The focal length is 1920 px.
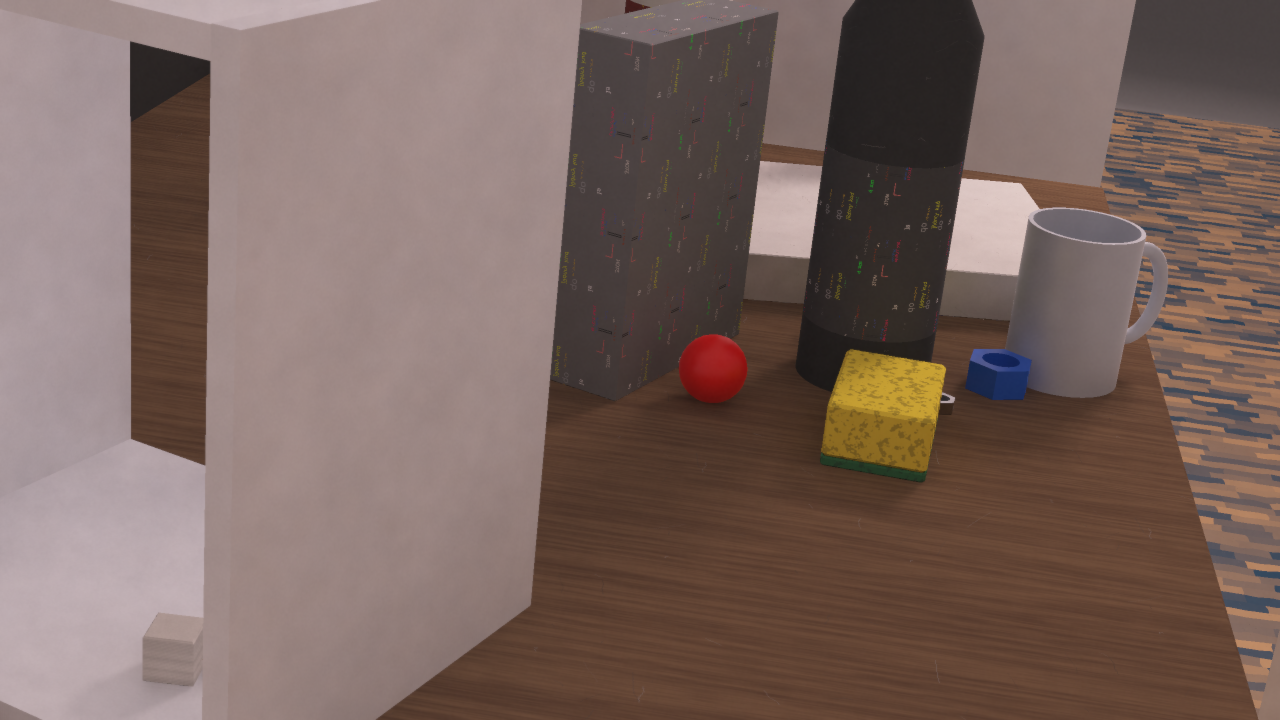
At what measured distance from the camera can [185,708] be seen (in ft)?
2.649

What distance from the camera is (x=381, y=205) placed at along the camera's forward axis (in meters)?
0.736

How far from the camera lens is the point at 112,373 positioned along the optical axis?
1.018 metres

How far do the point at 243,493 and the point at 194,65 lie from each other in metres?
1.166

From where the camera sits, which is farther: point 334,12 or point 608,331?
point 608,331

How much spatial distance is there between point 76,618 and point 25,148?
228mm

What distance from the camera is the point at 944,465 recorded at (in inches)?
45.15

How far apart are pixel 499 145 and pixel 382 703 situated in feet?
0.813

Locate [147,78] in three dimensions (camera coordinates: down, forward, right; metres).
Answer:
(-0.246, 1.681, -0.431)

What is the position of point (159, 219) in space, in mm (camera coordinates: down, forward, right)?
(-104, 1426, -357)

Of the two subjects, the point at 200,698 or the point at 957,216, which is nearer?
the point at 200,698

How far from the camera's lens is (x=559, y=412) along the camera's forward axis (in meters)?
1.165

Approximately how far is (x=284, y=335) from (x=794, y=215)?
0.811 metres

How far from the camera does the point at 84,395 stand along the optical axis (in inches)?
39.47

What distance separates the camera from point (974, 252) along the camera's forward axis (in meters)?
1.425

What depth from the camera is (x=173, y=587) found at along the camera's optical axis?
2.953ft

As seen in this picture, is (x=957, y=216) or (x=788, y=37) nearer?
(x=957, y=216)
